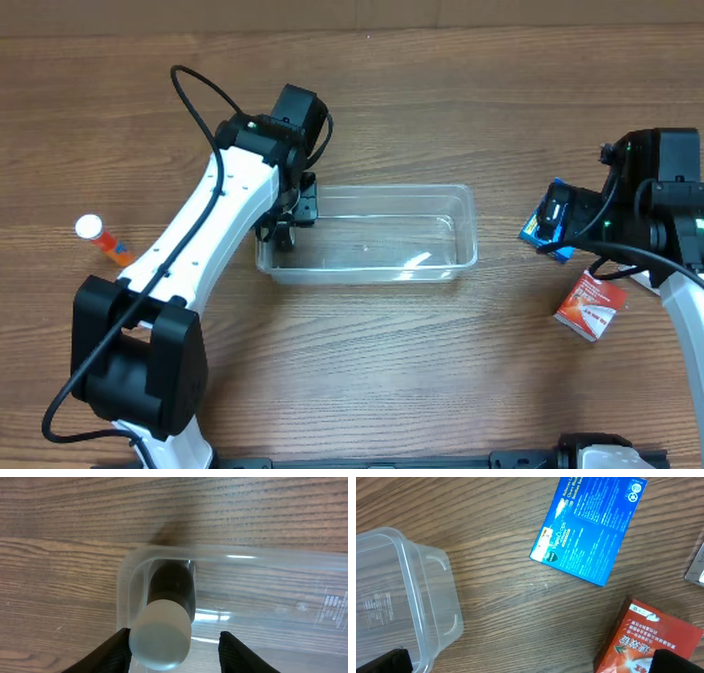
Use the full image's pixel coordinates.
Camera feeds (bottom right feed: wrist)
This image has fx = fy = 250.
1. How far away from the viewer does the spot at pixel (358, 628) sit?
about 33.2 cm
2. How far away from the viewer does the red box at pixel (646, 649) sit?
about 24.4 cm
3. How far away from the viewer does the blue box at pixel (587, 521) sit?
about 25.0 cm
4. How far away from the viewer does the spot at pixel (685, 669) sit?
about 7.4 cm
